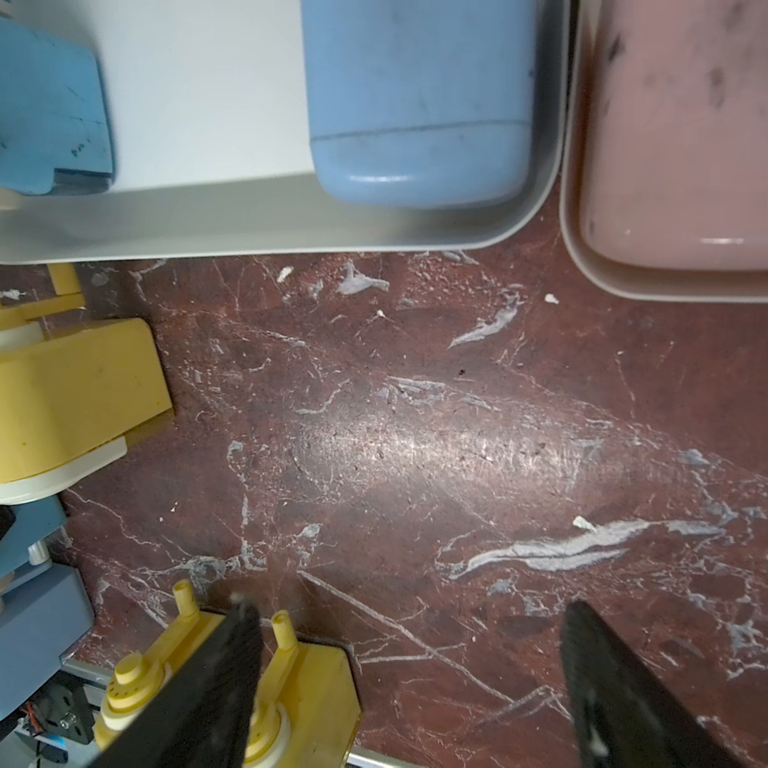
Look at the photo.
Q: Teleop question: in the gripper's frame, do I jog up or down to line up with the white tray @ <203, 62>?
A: Go up.
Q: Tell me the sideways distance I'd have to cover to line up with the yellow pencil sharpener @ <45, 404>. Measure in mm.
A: Roughly 160 millimetres to the left.
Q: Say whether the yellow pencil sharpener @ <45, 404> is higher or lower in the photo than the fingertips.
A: In the photo, the yellow pencil sharpener @ <45, 404> appears higher than the fingertips.
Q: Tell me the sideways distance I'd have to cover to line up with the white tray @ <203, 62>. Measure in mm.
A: Roughly 90 millimetres to the left.
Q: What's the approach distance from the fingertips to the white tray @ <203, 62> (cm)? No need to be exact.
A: Estimated 16 centimetres.
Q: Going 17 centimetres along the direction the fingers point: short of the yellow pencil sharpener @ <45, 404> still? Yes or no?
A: no
